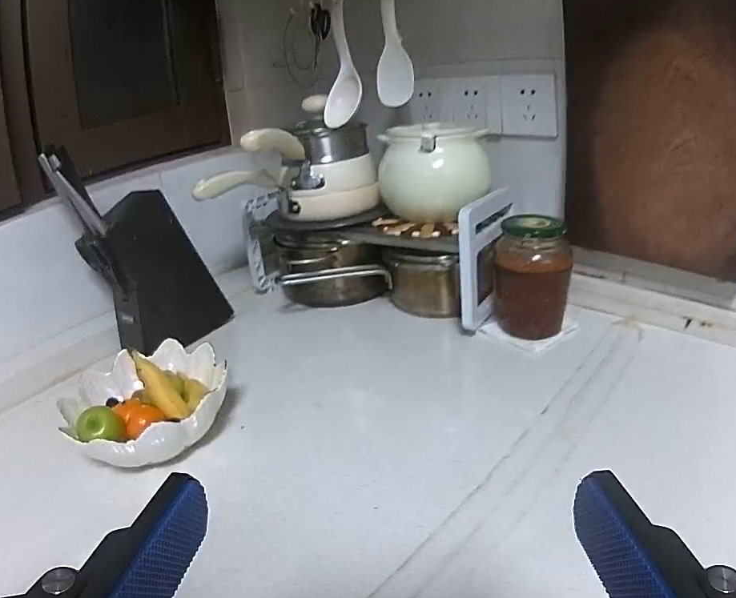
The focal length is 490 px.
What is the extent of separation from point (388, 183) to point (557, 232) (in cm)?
23.7

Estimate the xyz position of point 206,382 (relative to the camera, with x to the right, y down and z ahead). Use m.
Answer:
(-0.179, 0.090, 0.520)

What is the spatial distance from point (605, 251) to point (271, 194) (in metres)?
0.529

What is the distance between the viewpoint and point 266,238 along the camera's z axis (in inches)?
31.60

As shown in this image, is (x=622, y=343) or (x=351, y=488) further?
(x=622, y=343)

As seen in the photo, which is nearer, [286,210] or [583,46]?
[583,46]

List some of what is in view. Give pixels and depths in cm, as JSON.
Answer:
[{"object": "bananas", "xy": [162, 387], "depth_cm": 47.1}, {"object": "orange", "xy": [134, 415], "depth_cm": 45.0}]

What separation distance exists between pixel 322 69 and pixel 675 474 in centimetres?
74.0

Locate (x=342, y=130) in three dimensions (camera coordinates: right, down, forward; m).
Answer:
(-0.039, -0.247, 0.693)

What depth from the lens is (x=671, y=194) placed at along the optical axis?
1.689 ft

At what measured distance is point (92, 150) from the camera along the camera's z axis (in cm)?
67.1

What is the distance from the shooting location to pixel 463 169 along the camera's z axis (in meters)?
0.614

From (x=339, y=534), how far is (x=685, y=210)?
20.79 inches

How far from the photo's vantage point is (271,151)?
850mm

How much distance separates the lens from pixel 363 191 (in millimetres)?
720

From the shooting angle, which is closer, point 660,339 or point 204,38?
point 660,339

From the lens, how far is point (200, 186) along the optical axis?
0.610 metres

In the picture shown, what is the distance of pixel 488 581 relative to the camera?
0.971 feet
